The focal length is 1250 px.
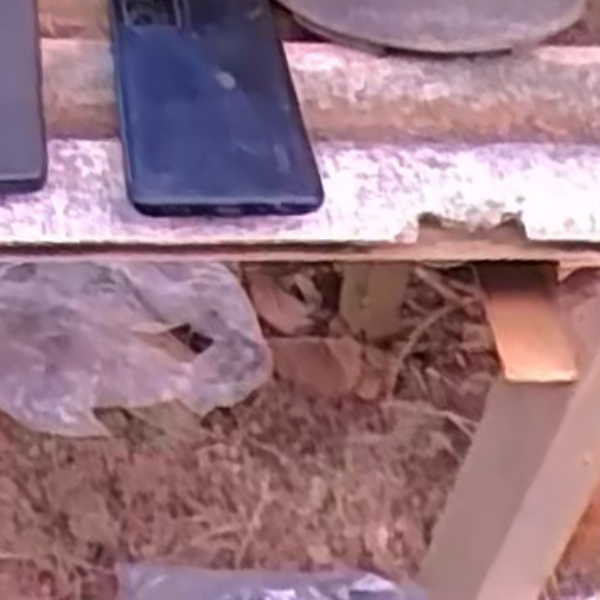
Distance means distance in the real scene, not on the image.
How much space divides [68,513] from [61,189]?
0.493 metres

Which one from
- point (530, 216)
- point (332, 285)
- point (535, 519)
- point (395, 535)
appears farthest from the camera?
point (332, 285)

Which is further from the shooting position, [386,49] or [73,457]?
[73,457]

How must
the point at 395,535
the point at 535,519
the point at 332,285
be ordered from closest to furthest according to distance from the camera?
1. the point at 535,519
2. the point at 395,535
3. the point at 332,285

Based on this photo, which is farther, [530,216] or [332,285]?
[332,285]

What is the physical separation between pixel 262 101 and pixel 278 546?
49.4 cm

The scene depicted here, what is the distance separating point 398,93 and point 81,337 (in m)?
0.454

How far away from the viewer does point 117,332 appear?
99.8 centimetres

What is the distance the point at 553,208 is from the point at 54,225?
20.0 centimetres

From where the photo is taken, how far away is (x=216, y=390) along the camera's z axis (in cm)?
102.3

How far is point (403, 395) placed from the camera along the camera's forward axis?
1.032 metres

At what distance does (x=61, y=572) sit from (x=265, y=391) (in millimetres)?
237

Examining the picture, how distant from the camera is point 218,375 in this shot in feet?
3.398

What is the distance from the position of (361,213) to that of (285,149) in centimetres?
4.1

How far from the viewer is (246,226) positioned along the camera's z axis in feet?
1.580

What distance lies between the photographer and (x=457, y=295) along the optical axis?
1094mm

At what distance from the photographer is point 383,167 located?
0.503 m

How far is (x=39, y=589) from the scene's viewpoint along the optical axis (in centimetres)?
87.3

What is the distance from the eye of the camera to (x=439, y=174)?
1.662ft

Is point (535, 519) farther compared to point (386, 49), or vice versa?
point (535, 519)

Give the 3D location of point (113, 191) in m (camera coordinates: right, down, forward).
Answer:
(-0.072, -0.042, 0.479)

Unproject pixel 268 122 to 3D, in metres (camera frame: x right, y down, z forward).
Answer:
(-0.012, -0.071, 0.497)

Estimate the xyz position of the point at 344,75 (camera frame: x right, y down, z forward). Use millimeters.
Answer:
(20, -100, 556)
